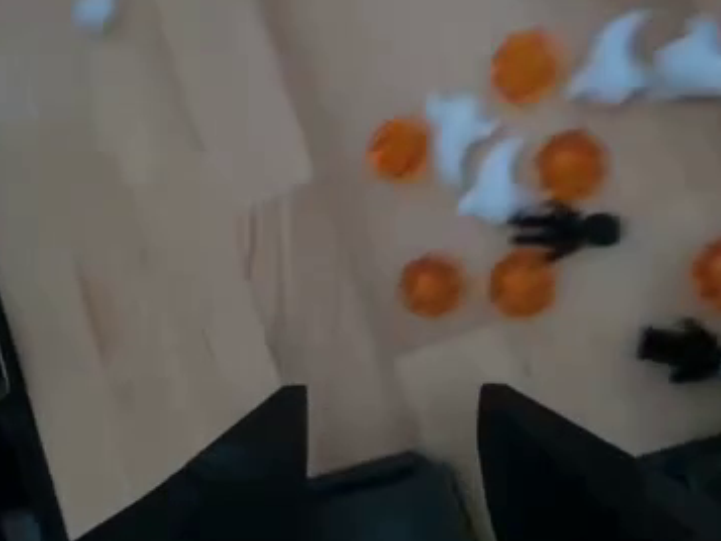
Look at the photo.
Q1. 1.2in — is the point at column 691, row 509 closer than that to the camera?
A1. No.

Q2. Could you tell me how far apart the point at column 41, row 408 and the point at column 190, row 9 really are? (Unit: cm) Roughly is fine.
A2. About 21cm.

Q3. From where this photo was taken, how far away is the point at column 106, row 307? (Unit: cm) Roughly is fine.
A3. About 31cm.

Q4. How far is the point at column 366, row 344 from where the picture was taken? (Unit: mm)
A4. About 256mm.

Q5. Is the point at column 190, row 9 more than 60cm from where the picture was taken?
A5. No.

